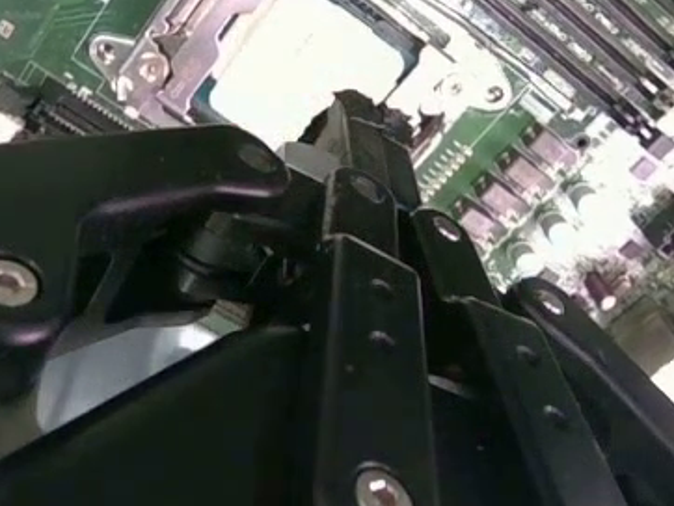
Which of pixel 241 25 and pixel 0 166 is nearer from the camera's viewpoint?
pixel 0 166

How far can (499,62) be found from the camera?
0.203 m

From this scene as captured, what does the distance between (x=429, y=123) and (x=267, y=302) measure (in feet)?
0.375

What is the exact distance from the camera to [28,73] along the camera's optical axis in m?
0.198

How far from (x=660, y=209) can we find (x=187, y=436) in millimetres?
202

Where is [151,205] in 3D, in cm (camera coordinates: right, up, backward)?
(-2.3, 0.6, -9.1)

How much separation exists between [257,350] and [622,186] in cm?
17.7

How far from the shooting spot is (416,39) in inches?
7.69

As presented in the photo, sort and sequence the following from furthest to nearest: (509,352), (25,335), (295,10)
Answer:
(295,10)
(509,352)
(25,335)

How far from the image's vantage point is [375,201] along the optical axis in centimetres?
12.0

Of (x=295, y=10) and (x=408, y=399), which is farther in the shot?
(x=295, y=10)

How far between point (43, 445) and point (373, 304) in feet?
0.134

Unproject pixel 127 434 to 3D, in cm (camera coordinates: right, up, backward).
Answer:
(-1.8, -1.6, -6.6)

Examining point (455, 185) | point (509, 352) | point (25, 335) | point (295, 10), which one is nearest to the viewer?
point (25, 335)

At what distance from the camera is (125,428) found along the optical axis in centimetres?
6.6

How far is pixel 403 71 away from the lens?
198mm

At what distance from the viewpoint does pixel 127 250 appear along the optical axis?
0.311ft

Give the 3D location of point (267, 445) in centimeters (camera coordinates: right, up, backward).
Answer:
(-0.7, -1.8, -7.3)

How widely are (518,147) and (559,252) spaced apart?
41mm

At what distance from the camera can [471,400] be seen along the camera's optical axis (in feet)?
0.306

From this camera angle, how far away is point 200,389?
74 millimetres

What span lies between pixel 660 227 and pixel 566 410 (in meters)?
0.166

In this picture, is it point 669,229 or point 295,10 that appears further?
point 669,229
